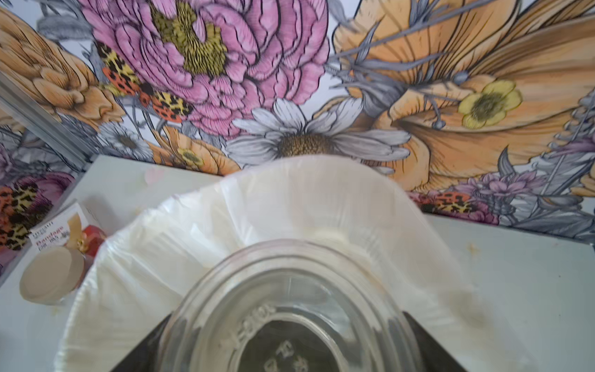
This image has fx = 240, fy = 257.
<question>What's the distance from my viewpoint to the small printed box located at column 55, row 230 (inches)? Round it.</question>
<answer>Around 17 inches.</answer>
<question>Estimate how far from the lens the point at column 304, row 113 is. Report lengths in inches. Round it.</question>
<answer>The point at column 304, row 113 sits about 14 inches away.</answer>
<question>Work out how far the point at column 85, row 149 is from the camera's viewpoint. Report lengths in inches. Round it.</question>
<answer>Approximately 23 inches.</answer>
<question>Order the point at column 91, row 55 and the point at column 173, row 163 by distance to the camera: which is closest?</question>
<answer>The nearer one is the point at column 91, row 55.</answer>
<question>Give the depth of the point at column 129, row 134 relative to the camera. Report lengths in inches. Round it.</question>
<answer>That's 20 inches.</answer>
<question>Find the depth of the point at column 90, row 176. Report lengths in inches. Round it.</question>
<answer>About 22 inches from the camera.</answer>
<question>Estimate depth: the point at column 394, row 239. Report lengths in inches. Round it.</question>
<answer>The depth is 7 inches.</answer>
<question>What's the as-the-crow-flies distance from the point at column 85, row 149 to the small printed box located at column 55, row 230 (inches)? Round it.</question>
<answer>It comes to 10 inches.</answer>
